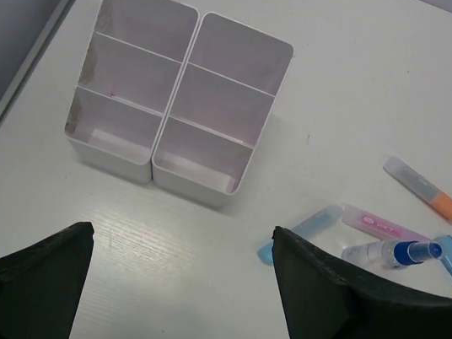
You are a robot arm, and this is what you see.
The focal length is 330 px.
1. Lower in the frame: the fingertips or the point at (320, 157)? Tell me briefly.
The fingertips are lower in the frame.
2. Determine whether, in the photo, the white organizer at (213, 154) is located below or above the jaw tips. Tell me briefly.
In the photo, the white organizer at (213, 154) is above the jaw tips.
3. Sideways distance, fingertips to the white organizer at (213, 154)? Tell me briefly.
26 mm right, roughly.
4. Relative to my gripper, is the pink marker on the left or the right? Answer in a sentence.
It's right for the pink marker.
